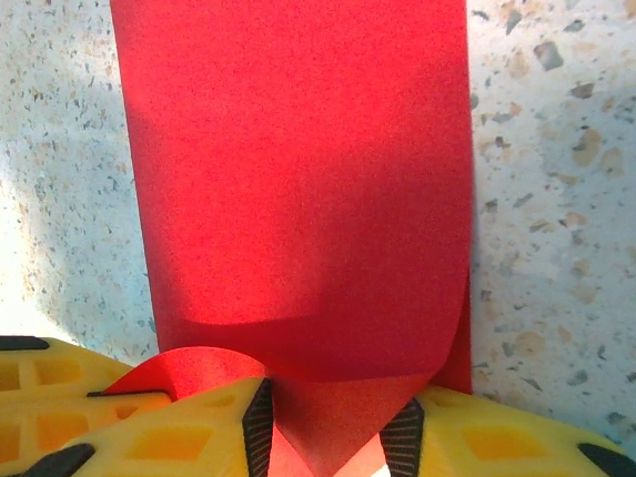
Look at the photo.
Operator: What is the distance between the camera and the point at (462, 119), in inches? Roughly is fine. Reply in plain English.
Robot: Looking through the camera, the point at (462, 119) is about 3 in away.
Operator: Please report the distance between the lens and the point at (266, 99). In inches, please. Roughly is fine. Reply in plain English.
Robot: Along the camera's viewing axis, the point at (266, 99) is 4 in out.
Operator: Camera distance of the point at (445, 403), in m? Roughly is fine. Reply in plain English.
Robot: The point at (445, 403) sits 0.08 m from the camera.
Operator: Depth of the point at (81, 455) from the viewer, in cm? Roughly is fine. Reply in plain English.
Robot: From the viewpoint of this photo, the point at (81, 455) is 6 cm away.
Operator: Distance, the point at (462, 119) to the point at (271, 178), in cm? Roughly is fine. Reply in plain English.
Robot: The distance of the point at (462, 119) from the point at (271, 178) is about 4 cm.
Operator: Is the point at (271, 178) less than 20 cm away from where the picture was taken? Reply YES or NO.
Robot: YES.
